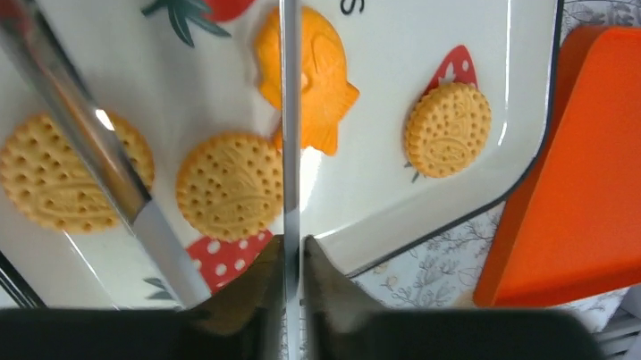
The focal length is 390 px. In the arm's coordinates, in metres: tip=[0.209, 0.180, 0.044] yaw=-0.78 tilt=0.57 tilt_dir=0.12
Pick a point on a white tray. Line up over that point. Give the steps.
White tray: pixel (179, 87)
Where the gripper would land: (272, 215)
Gap right in the image ≈ -0.032 m
Gap up in the image ≈ 0.056 m
Image right, in the arm's axes = (cos(yaw), sin(yaw)) = (cos(-0.78), sin(-0.78)) = (0.711, -0.703)
Image up, in the arm's axes = (-sin(yaw), cos(yaw)) = (0.703, 0.711)
Move = gap right × image right + gap up × image up = -0.032 × (0.711, -0.703) + 0.056 × (0.703, 0.711) = (0.017, 0.062) m
New position = tip + move = (0.209, 0.180) + (0.017, 0.062) = (0.226, 0.242) m
Length of the move = √(0.017² + 0.062²) = 0.064 m
Lined up already (within 0.02 m)? 0.064 ≥ 0.02, so no
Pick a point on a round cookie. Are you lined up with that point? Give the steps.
Round cookie: pixel (229, 182)
Where the gripper would land: (272, 215)
Gap right in the image ≈ -0.017 m
Gap up in the image ≈ 0.018 m
Image right, in the arm's axes = (cos(yaw), sin(yaw)) = (cos(-0.78), sin(-0.78)) = (0.711, -0.703)
Image up, in the arm's axes = (-sin(yaw), cos(yaw)) = (0.703, 0.711)
Move = gap right × image right + gap up × image up = -0.017 × (0.711, -0.703) + 0.018 × (0.703, 0.711) = (0.001, 0.025) m
New position = tip + move = (0.209, 0.180) + (0.001, 0.025) = (0.210, 0.205) m
Length of the move = √(0.001² + 0.025²) = 0.025 m
Lined up (within 0.02 m)? 0.025 ≥ 0.02, so no
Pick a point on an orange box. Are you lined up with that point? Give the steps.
Orange box: pixel (582, 241)
Where the gripper would land: (272, 215)
Gap right in the image ≈ 0.268 m
Gap up in the image ≈ -0.087 m
Image right, in the arm's axes = (cos(yaw), sin(yaw)) = (cos(-0.78), sin(-0.78)) = (0.711, -0.703)
Image up, in the arm's axes = (-sin(yaw), cos(yaw)) = (0.703, 0.711)
Move = gap right × image right + gap up × image up = 0.268 × (0.711, -0.703) + (-0.087) × (0.703, 0.711) = (0.129, -0.250) m
New position = tip + move = (0.209, 0.180) + (0.129, -0.250) = (0.338, -0.070) m
Length of the move = √(0.129² + (-0.250)²) = 0.281 m
Lined up (within 0.02 m)? 0.281 ≥ 0.02, so no
